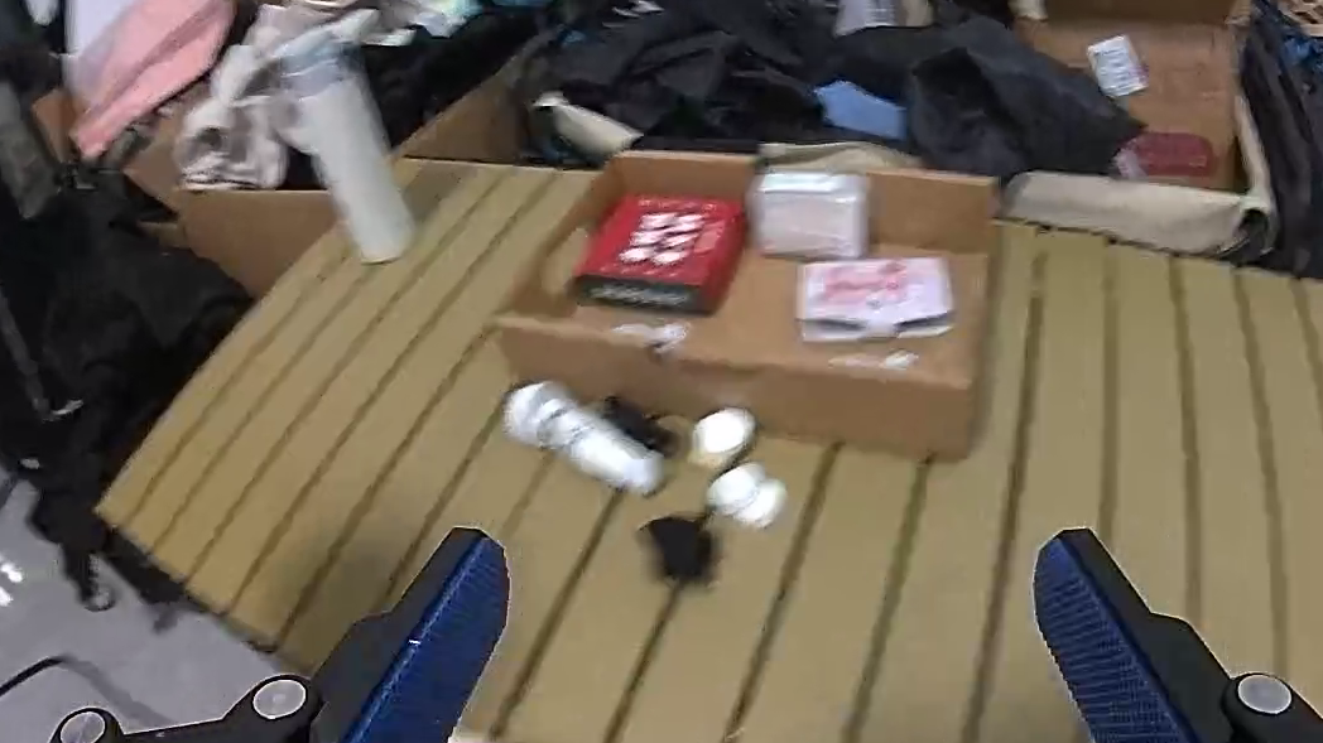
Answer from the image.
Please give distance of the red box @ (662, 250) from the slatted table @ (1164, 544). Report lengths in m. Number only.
0.402

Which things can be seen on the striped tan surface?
There is an open box holding a red package and two whitish ones, a tall pale cylindrical container, and several small white and black objects.

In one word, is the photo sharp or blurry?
Blurry

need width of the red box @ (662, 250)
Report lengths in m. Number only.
0.117

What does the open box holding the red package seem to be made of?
It seems to be made of brown cardboard.

